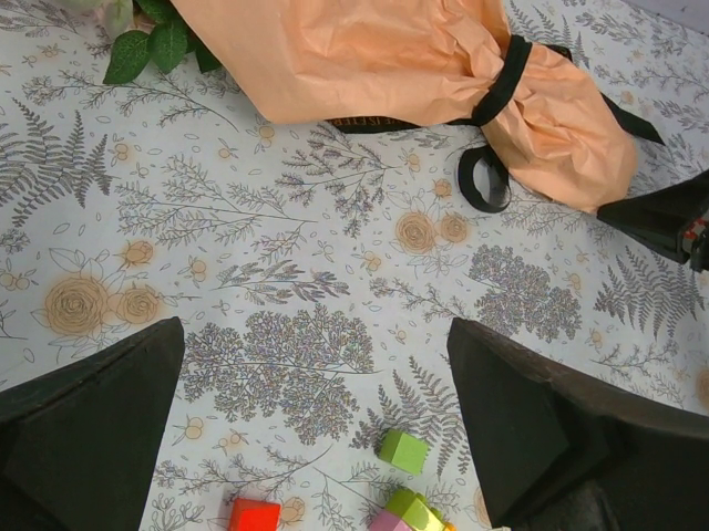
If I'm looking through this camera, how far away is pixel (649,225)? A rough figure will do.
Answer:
46 cm.
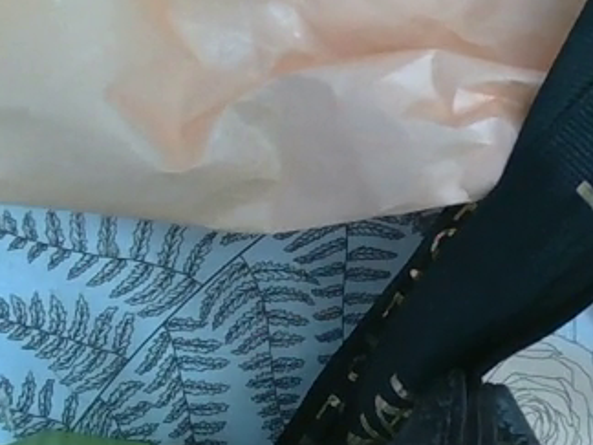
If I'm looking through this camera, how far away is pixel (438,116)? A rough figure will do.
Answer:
13 cm.
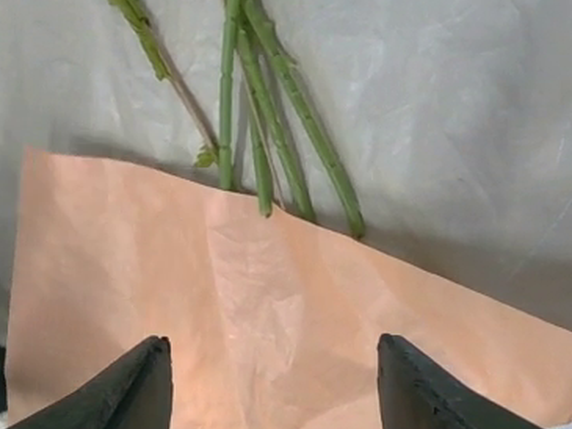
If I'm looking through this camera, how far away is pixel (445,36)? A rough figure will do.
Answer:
24 cm.
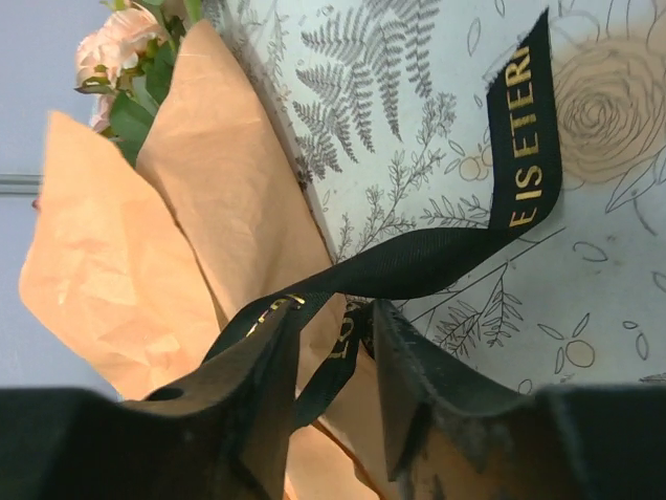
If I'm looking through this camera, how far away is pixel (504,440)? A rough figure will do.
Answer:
5 cm.
